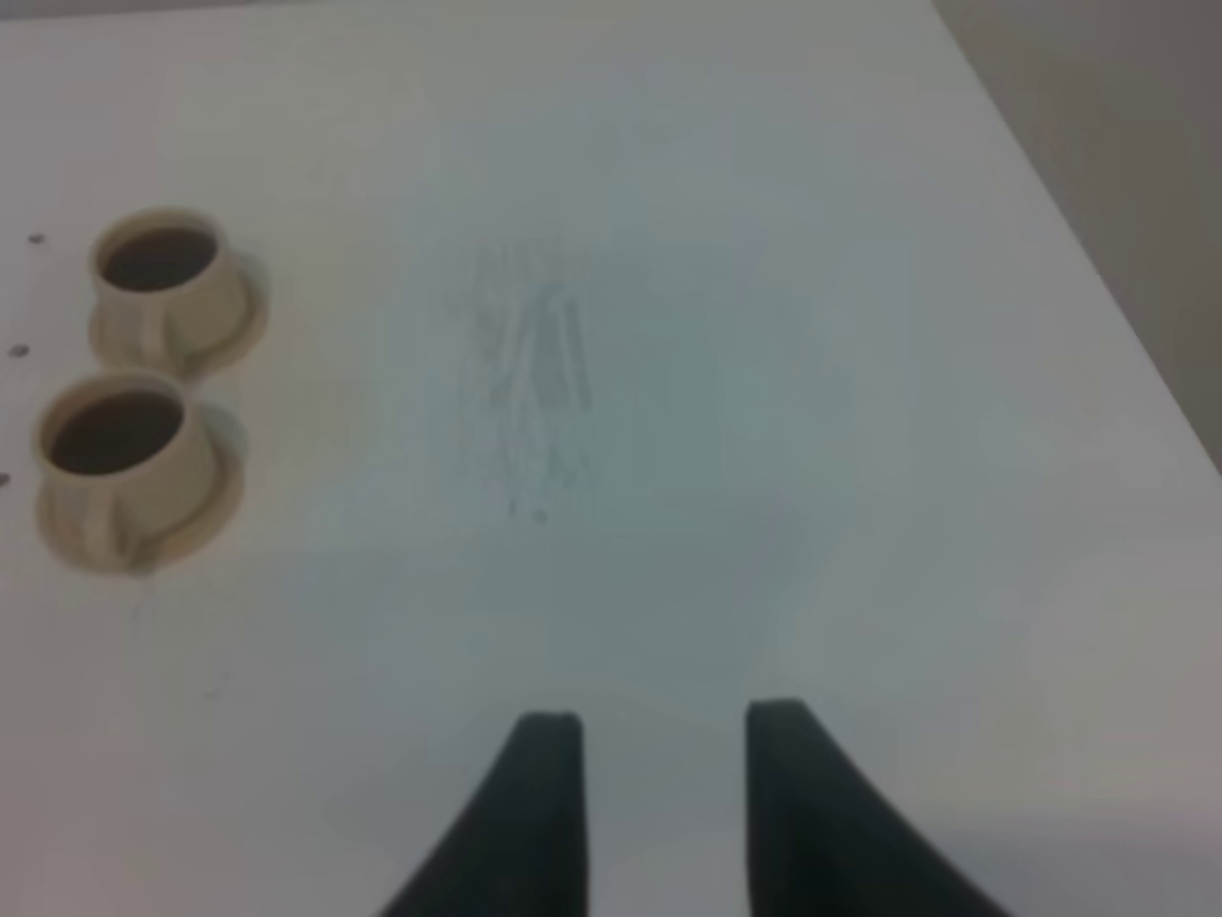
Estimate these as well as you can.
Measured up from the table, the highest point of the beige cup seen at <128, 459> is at 1.9 inches.
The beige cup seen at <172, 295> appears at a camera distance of 18.1 inches.
